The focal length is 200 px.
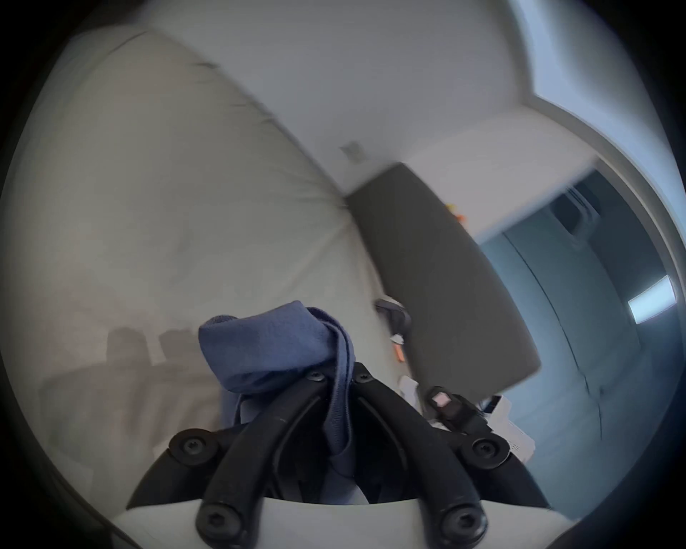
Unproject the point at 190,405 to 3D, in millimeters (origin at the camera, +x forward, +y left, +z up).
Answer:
(148, 165, -140)

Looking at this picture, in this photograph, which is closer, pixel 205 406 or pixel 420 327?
pixel 205 406

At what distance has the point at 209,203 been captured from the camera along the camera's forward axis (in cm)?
31.5

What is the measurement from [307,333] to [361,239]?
1134 mm

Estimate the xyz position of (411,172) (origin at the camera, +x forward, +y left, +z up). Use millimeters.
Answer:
(1169, -443, 674)

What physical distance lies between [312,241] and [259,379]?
56.5 centimetres

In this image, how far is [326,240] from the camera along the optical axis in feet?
2.381

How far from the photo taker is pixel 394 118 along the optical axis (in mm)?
1048

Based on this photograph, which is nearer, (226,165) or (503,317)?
(226,165)

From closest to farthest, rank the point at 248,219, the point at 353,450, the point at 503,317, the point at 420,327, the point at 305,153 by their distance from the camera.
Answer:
the point at 353,450 < the point at 248,219 < the point at 503,317 < the point at 420,327 < the point at 305,153

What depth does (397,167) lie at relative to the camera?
4.149 feet

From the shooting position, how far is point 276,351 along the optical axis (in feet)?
0.295

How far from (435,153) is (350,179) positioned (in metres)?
0.657

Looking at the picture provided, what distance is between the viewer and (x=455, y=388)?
0.605m

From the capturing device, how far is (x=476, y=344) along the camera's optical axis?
24.60 inches

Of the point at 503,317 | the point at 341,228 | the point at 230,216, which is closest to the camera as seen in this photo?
the point at 230,216

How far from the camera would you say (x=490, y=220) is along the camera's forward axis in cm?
82.5

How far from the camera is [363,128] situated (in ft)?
3.550

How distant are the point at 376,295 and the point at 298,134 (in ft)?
3.467

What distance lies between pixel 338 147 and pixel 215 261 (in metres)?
1.217

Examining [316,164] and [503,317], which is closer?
[503,317]

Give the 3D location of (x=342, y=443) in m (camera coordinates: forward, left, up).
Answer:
(0.070, 0.000, -0.074)

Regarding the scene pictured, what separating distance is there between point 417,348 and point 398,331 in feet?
0.353
